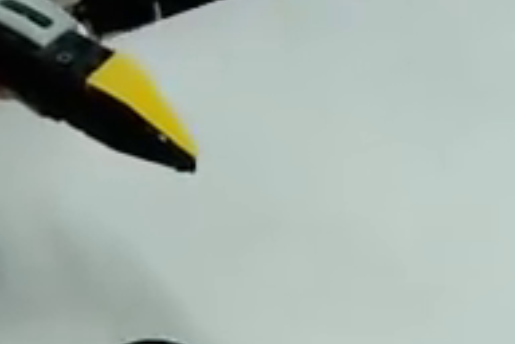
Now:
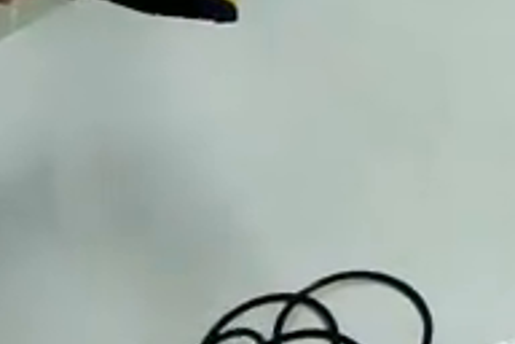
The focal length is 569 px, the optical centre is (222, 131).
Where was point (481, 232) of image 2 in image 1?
[256, 312]
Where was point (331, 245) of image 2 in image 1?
[137, 320]
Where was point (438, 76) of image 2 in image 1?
[248, 188]
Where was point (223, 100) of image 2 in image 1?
[72, 202]
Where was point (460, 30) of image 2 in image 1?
[275, 149]
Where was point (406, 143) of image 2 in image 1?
[209, 242]
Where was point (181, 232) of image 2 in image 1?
[24, 306]
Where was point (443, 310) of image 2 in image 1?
out of view
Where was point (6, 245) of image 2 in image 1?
out of view
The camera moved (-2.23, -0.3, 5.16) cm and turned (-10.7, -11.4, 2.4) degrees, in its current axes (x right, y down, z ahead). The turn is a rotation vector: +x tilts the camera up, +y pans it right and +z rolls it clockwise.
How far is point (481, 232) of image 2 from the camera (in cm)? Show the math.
Same point in image 1: (256, 312)
Lens distortion: too large to triangulate
Depth ~ 15.9 cm
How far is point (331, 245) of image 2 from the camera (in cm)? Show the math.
Same point in image 1: (137, 320)
Lens distortion: too large to triangulate
Depth ~ 18.0 cm
